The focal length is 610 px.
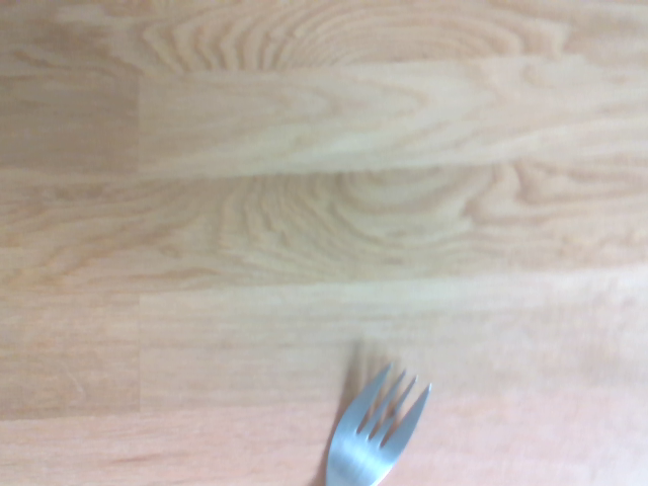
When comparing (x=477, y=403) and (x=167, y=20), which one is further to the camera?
(x=167, y=20)

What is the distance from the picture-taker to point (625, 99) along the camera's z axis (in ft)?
0.910

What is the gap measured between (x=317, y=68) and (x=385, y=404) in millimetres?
152

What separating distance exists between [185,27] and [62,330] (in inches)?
5.77

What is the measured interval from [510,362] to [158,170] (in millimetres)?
175

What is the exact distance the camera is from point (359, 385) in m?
0.260

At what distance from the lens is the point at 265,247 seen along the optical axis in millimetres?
270

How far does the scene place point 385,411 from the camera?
0.259m

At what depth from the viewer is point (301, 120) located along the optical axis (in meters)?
0.278

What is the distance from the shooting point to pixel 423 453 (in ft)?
0.840

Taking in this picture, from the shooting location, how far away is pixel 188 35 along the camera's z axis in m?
0.285

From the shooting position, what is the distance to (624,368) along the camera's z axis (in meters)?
0.260

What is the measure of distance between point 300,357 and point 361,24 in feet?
0.505

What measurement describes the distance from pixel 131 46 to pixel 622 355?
0.839 ft

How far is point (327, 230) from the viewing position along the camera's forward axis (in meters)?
0.270

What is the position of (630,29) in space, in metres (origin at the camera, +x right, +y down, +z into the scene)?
(0.139, -0.095, 0.283)

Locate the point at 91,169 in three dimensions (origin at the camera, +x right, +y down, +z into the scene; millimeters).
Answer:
(-104, -31, 276)

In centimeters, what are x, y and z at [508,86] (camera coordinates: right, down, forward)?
(8.3, -6.8, 27.9)

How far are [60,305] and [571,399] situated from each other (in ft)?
0.724
